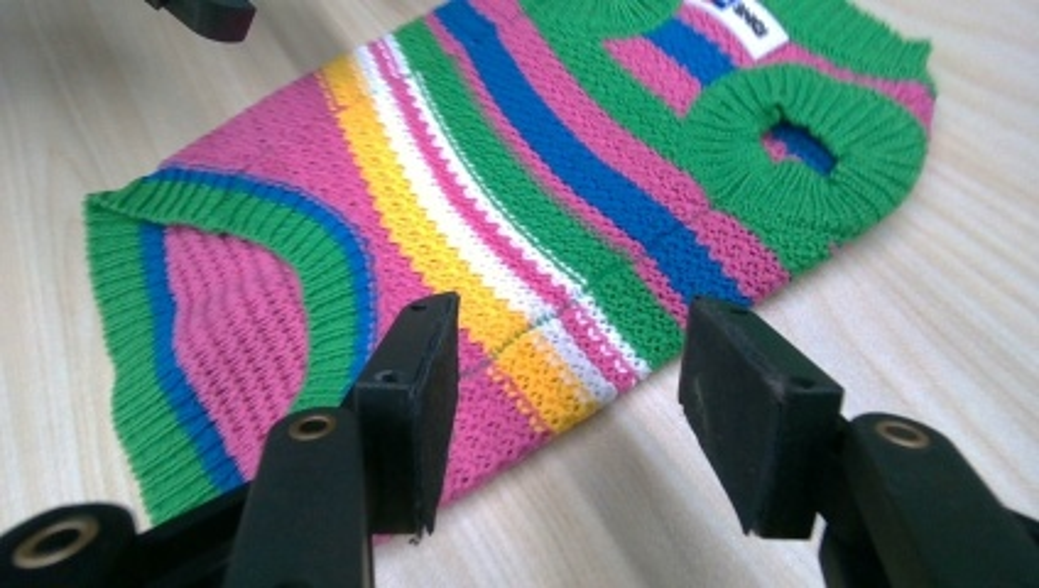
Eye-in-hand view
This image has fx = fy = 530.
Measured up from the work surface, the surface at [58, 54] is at 0.0 cm.
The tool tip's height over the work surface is 3.8 cm.
